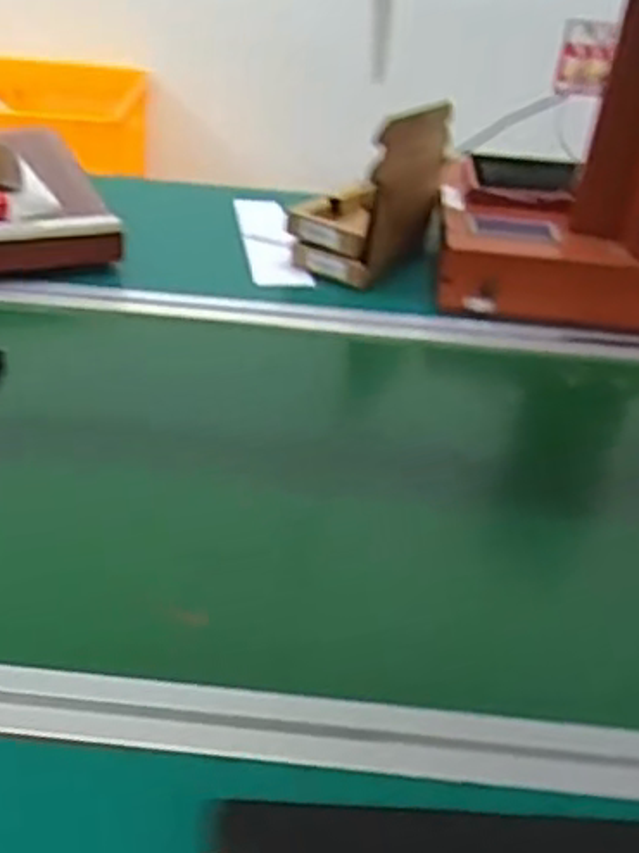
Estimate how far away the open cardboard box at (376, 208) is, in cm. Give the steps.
Opposite edges: (293, 262), (452, 112)
Actual size ≈ 20.8 cm
Size in the image = √((452 − 293)² + (262 − 112)²) = 219 px
Focal length ≈ 970 px
Depth = focal length × actual size ÷ size in the image = 970 × 20.8 ÷ 219 = 92.1 cm
